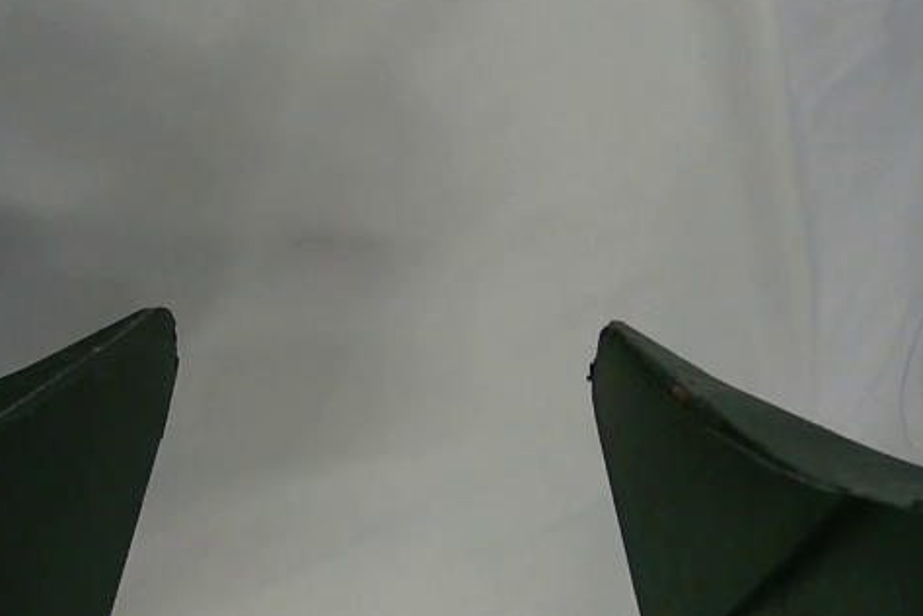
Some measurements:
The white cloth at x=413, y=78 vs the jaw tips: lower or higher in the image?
In the image, the white cloth at x=413, y=78 appears higher than the jaw tips.

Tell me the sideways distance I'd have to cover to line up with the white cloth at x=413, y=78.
0.6 centimetres right, more or less.

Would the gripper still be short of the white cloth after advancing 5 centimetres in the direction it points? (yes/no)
yes

